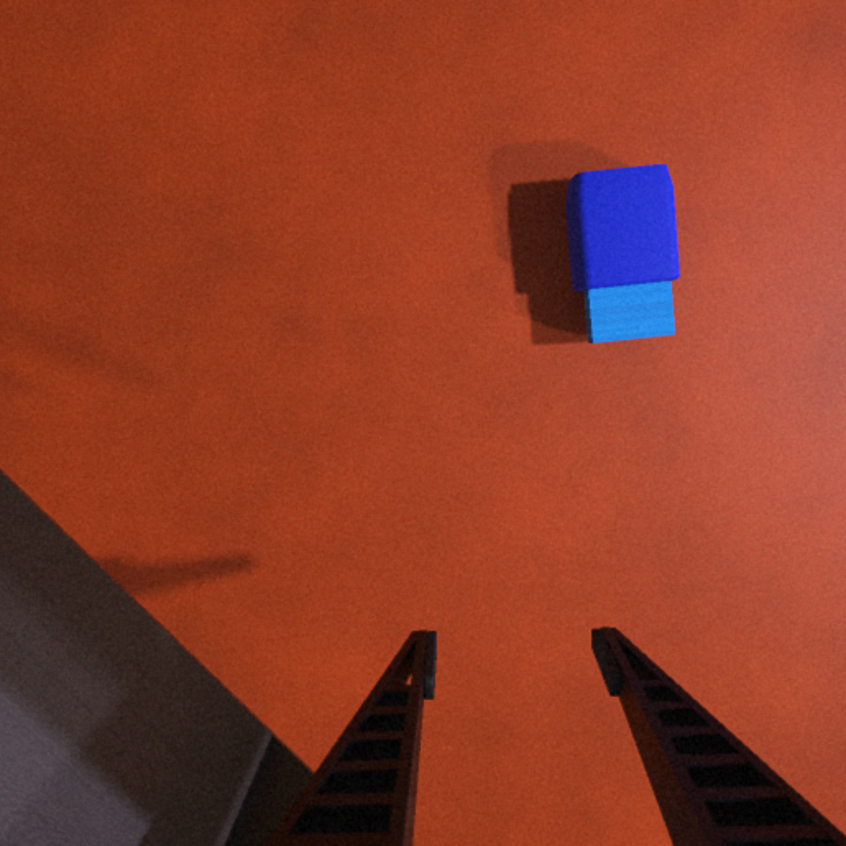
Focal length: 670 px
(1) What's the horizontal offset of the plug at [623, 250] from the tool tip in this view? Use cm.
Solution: 3.5 to the right
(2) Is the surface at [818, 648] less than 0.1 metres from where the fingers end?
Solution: No.
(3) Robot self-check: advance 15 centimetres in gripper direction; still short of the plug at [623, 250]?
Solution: No.
